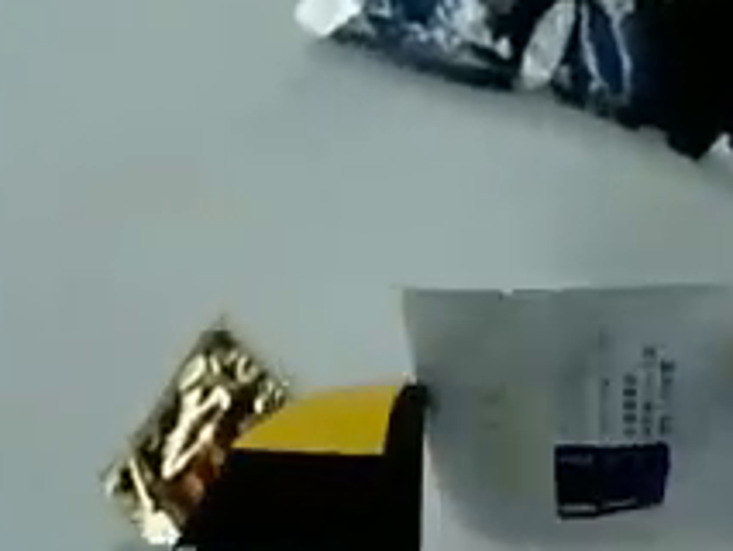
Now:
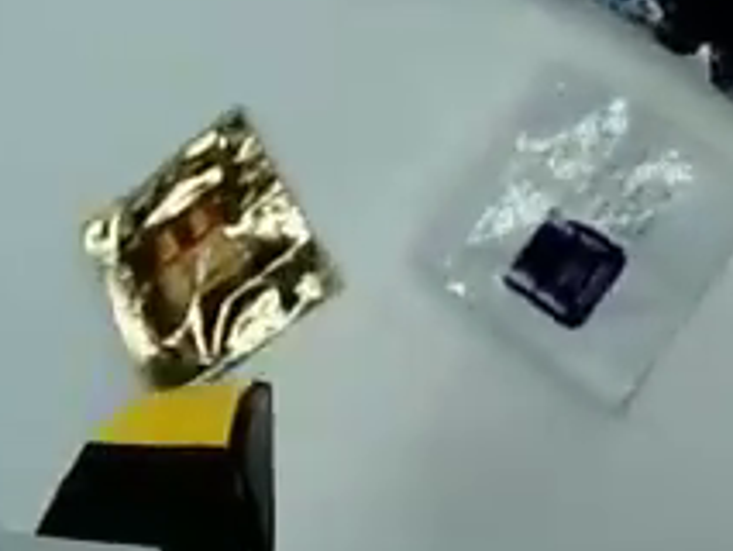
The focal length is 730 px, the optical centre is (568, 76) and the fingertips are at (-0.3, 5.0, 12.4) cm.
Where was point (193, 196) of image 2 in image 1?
[206, 429]
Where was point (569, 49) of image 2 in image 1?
[562, 168]
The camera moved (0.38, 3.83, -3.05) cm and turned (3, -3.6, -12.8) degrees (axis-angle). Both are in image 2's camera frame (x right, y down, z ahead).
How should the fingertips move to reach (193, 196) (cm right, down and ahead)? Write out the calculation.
Same point in image 1: (206, 429)
Lens distortion: too large to triangulate
Depth by eye ≈ 18.1 cm
Right of the camera ≈ -10.4 cm
Down from the camera ≈ 3.3 cm
Offset = (right, down, depth) - fingertips = (-10.4, 3.3, 18.1) - (-0.3, 5.0, 12.4) = (-10.1, -1.7, 5.7) cm
Between the fingers? no
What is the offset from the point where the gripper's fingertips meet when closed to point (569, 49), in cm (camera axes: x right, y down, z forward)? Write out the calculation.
Same point in image 1: (562, 168)
Lens distortion: small
With the camera's turn undone = (562, 168) rotated by (-3, 3.6, 12.8) degrees = (583, 208)
Disparity in y = 208 - 49 = 159 px
Pixels from centre = 208 - 76 = 132 px
Depth = (focal length · move down - pixels from centre · move ahead) / disparity = (730 · 3.83 - 132 · (-3.05)) / 159 = (2795.9 - (-402.6)) / 159 = 3198.5 / 159 = 20.1 cm
Right of the camera = (x - centre x) · depth / focal length = (569 - 568) · 20.1 / 730 = 0.0 cm
Down from the camera = (y - centre y) · depth / focal length = (49 - 76) · 20.1 / 730 = -0.7 cm
Offset = (right, down, depth) - fingertips = (0.0, -0.7, 20.1) - (-0.3, 5.0, 12.4) = (0.3, -5.7, 7.7) cm
Between the fingers? no
